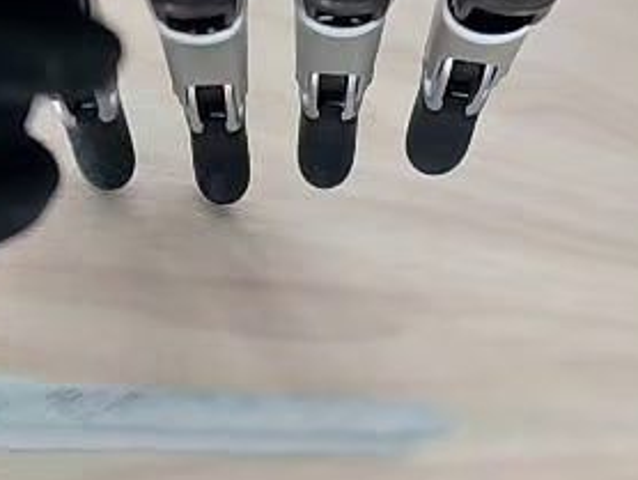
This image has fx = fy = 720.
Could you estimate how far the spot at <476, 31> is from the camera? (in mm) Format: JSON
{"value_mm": 136}
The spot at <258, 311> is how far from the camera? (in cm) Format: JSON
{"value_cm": 15.9}
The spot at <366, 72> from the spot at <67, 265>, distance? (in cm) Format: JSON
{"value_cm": 7.3}
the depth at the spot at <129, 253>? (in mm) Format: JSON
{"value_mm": 145}
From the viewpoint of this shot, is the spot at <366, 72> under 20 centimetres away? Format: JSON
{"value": true}
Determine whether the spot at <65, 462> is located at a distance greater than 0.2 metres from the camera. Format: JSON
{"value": false}
